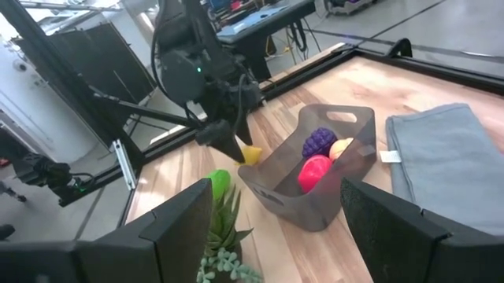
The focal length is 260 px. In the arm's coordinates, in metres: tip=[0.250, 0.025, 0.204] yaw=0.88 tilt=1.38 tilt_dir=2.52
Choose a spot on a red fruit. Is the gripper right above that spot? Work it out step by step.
Red fruit: at (313, 172)
Spot straight below the gripper: below the image
Error right in the image: about 0.013 m
Error up in the image: about 0.207 m
Image right, in the arm's axes = (cos(yaw), sin(yaw)) = (cos(0.88), sin(0.88)) = (0.637, 0.771)
Image up, in the arm's axes = (-sin(yaw), cos(yaw)) = (-0.771, 0.637)
Move = error right * image right + error up * image up = 0.013 * (0.637, 0.771) + 0.207 * (-0.771, 0.637) = (-0.151, 0.142) m
New position = tip + move = (0.250, 0.025) + (-0.151, 0.142) = (0.099, 0.167) m
Distance to move = sqrt((-0.151)^2 + 0.142^2) = 0.207 m
Lined up (within 0.02 m)? 0.207 >= 0.02, so no
